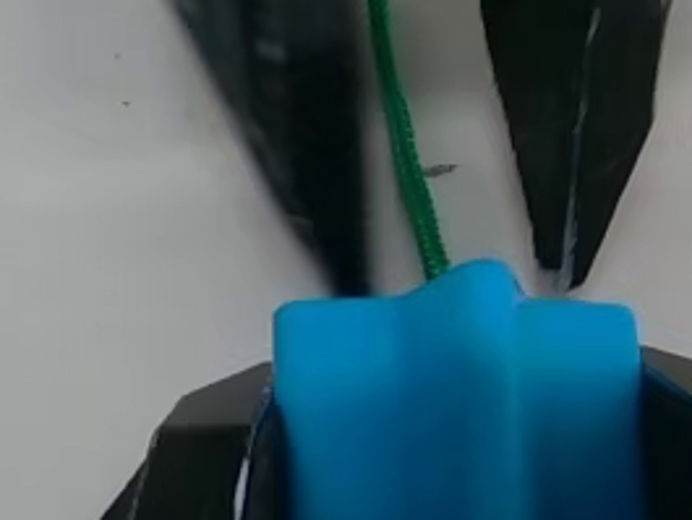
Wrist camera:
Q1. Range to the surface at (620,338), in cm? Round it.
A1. 9

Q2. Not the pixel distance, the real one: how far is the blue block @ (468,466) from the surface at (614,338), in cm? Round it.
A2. 2

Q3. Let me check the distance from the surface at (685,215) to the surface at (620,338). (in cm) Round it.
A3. 3

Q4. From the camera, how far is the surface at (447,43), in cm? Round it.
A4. 12

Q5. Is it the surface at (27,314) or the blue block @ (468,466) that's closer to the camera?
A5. blue block @ (468,466)

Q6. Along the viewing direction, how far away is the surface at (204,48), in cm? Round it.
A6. 9

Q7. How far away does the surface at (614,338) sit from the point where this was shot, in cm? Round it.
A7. 9

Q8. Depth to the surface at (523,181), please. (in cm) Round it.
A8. 10

